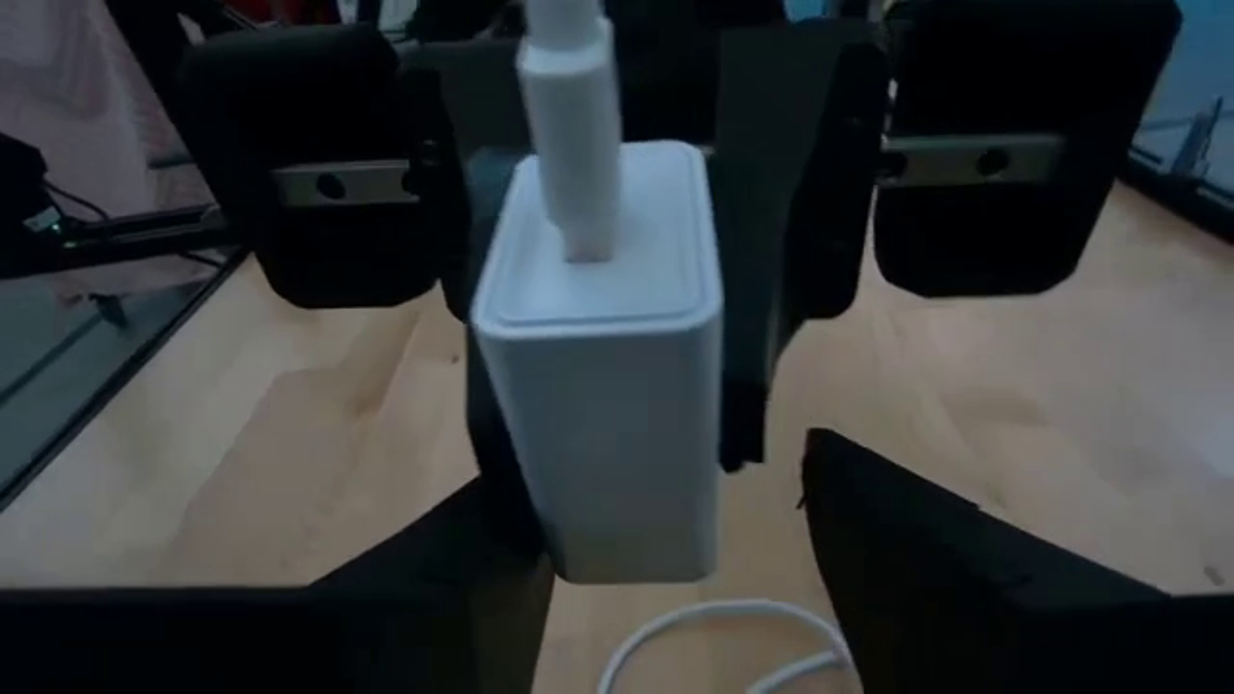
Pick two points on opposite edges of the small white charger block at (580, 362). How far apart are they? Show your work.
Real size ≈ 2.2 cm
Endpoints: (486, 362), (720, 362)
Size in pixels = 720 - 486 = 234 px
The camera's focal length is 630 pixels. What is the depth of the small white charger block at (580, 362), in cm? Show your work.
Distance from the camera = focal length * real size / size in pixels = 630 * 2.2 / 234 = 5.9 cm
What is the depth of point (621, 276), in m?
0.061
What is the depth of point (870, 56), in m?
0.109
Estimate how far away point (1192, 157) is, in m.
0.411
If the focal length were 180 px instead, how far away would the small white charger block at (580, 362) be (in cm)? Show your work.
Distance from the camera = focal length * real size / size in pixels = 180 * 2.2 / 234 = 1.7 cm
